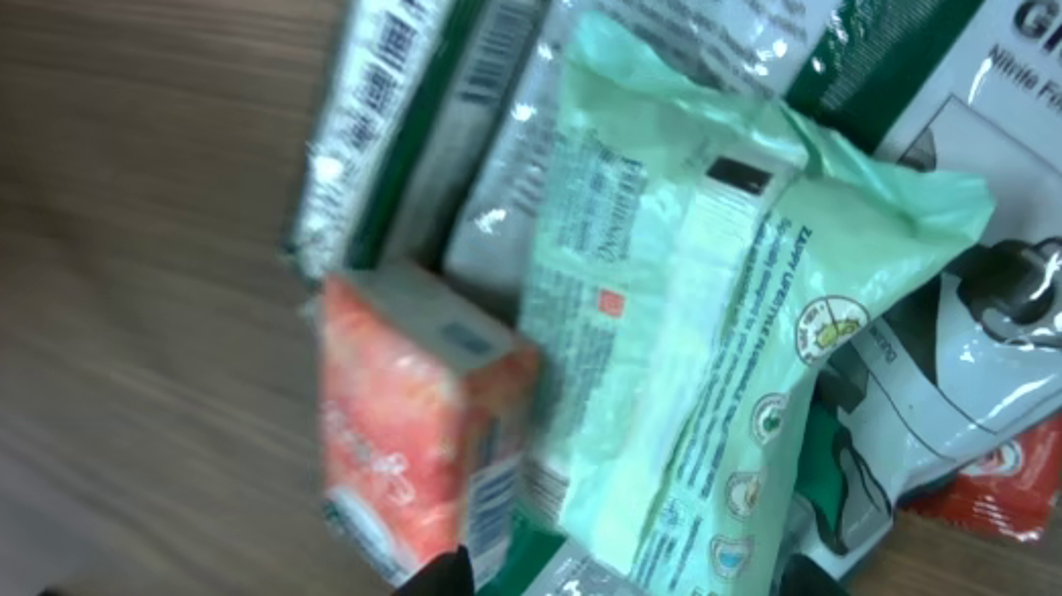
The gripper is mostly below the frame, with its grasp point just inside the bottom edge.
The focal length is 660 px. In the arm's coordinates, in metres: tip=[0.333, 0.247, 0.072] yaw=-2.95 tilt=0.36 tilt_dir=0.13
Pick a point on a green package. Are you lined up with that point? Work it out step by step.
Green package: pixel (737, 239)
Going straight down, the gripper lands at: (696, 446)
Offset right in the picture: about 0.005 m
Offset up in the picture: about 0.042 m
Picture right, in the arm's axes = (cos(yaw), sin(yaw)) = (cos(-2.95), sin(-2.95)) = (-0.982, -0.190)
Picture up, in the arm's axes = (-sin(yaw), cos(yaw)) = (0.190, -0.982)
Move = offset right * picture right + offset up * picture up = 0.005 * (-0.982, -0.190) + 0.042 * (0.190, -0.982) = (0.003, -0.042) m
New position = tip + move = (0.333, 0.247) + (0.003, -0.042) = (0.336, 0.205) m
Distance to move = sqrt(0.003^2 + (-0.042)^2) = 0.042 m
Lined up (within 0.02 m)? 0.042 >= 0.02, so no
